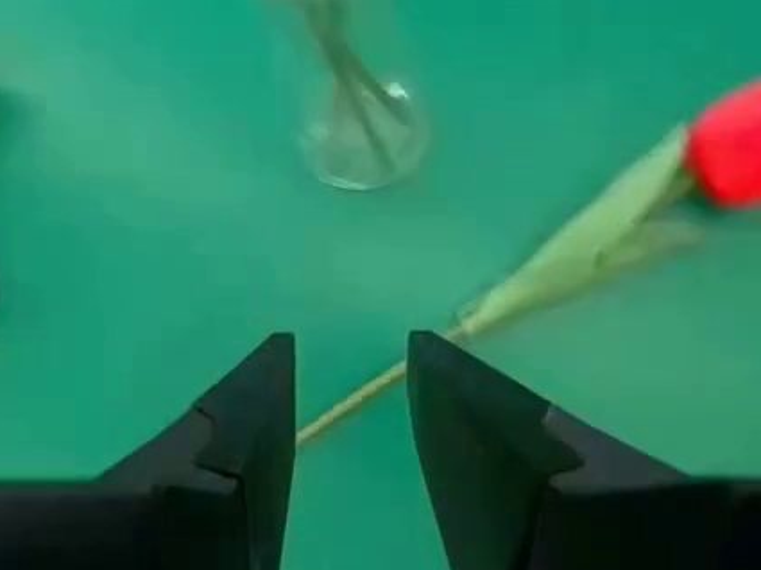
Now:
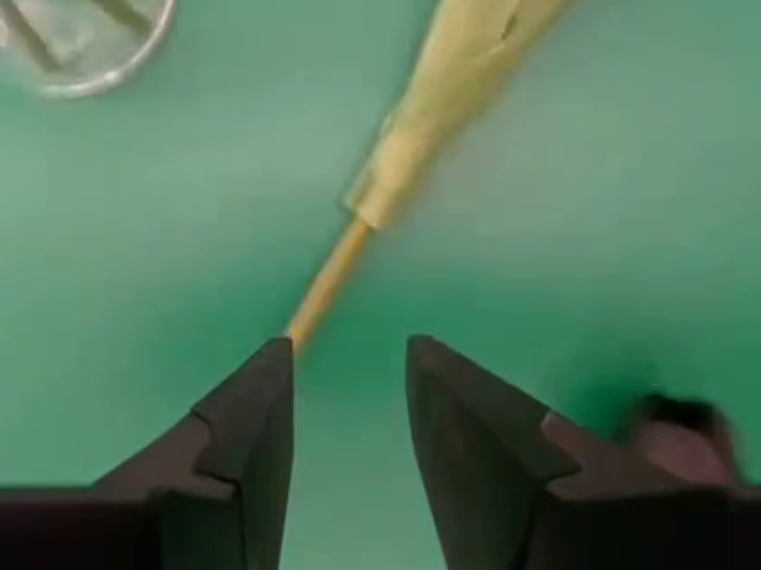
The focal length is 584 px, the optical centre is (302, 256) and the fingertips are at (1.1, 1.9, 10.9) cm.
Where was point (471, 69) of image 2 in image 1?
[573, 267]
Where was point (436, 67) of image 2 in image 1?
[551, 257]
